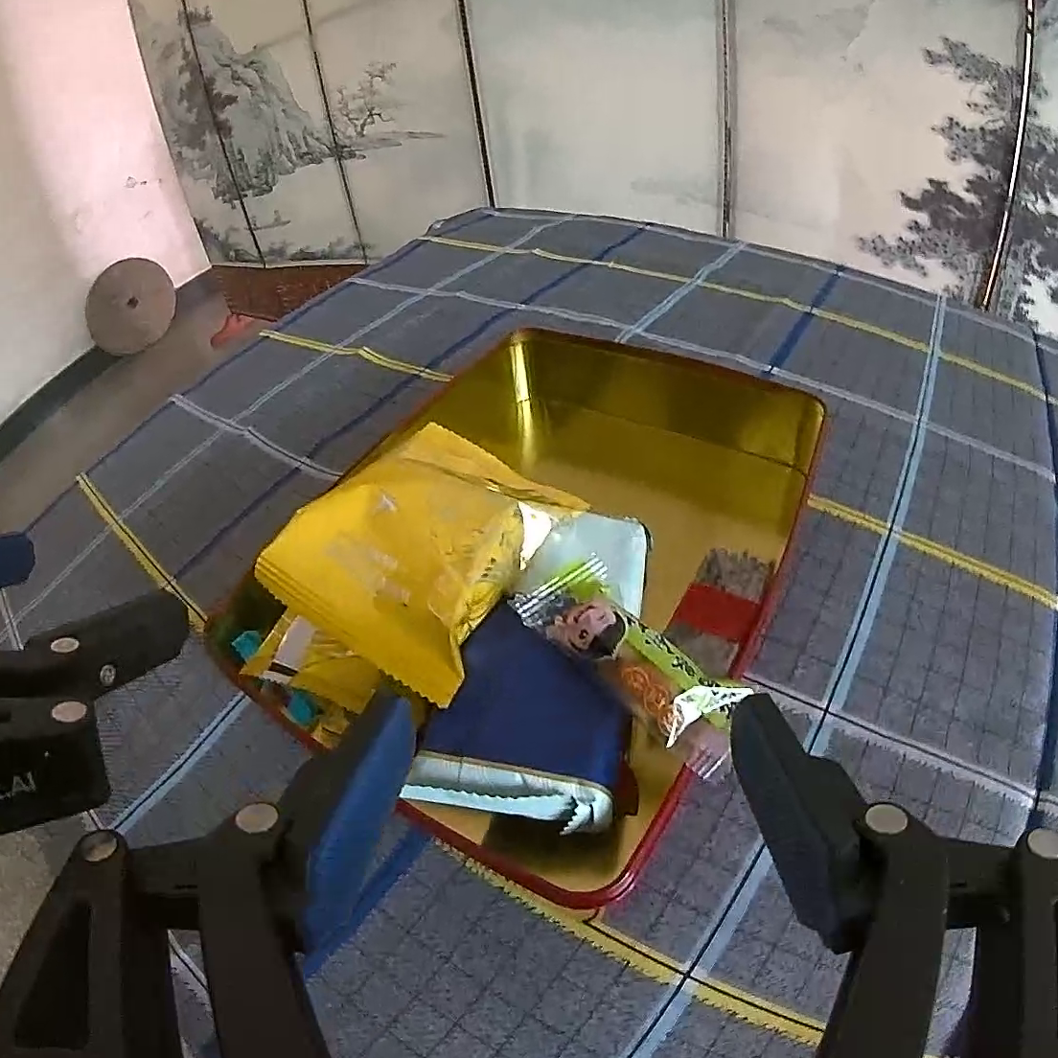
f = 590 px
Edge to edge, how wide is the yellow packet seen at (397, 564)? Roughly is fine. Maybe 6 centimetres.
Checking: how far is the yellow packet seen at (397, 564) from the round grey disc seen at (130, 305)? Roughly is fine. Close to 287 centimetres.
